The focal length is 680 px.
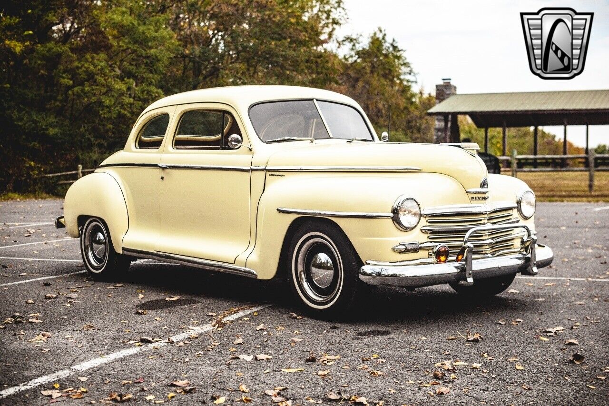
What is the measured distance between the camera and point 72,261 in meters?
9.00

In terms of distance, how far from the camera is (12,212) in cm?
1734

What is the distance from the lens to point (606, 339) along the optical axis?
201 inches

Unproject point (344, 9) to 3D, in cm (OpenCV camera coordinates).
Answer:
(254, -1235, 4347)

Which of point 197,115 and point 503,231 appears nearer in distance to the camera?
point 503,231

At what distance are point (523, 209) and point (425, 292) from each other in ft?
4.67

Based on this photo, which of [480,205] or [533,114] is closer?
[480,205]

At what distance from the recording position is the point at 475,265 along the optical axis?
5355 millimetres

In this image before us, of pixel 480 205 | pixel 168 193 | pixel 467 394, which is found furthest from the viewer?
pixel 168 193

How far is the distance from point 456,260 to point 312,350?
1411 millimetres

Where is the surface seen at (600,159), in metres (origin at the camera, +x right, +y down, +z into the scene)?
(14.77, -2.16, 33.91)

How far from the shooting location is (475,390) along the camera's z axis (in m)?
3.95

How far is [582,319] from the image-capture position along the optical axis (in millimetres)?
5742

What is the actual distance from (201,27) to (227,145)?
26.9 metres

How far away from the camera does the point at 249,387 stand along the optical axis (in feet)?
13.0

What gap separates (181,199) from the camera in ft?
22.0

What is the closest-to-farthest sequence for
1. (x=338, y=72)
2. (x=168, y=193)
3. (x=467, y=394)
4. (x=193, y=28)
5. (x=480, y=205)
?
(x=467, y=394), (x=480, y=205), (x=168, y=193), (x=193, y=28), (x=338, y=72)

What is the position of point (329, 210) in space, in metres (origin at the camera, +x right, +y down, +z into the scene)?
(0.19, 0.06, 5.30)

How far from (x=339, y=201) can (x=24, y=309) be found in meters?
3.00

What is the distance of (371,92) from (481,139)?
3280cm

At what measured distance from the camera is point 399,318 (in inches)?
226

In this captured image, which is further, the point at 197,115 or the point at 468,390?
the point at 197,115

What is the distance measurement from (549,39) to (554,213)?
441 centimetres
